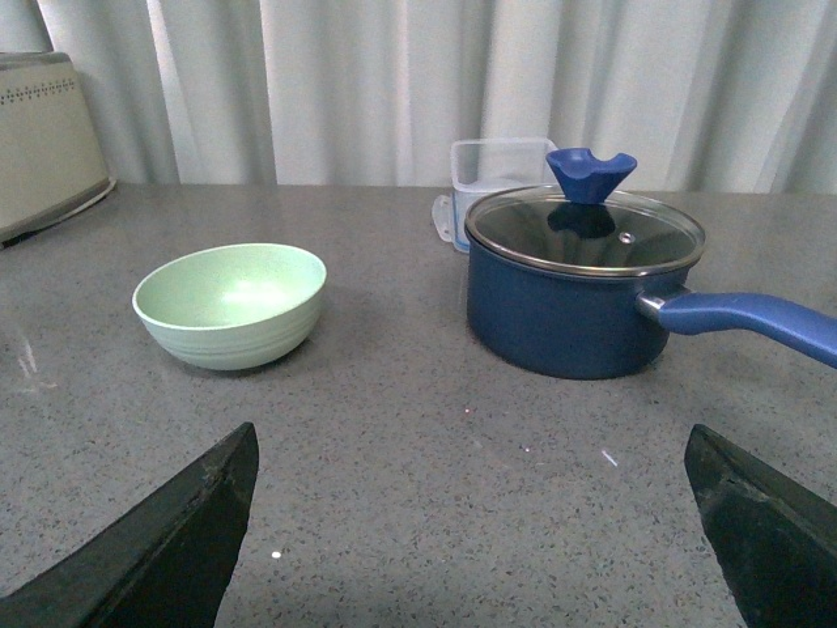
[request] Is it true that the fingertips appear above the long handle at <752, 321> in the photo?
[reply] No.
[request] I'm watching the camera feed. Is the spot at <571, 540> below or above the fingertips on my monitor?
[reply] In the image, the spot at <571, 540> is below the fingertips.
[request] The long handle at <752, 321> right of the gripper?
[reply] yes
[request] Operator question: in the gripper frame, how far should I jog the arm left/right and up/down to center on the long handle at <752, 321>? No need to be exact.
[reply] Go 16 cm right and 6 cm down.
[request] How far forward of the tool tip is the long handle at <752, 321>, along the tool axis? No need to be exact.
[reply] Around 15 cm forward.
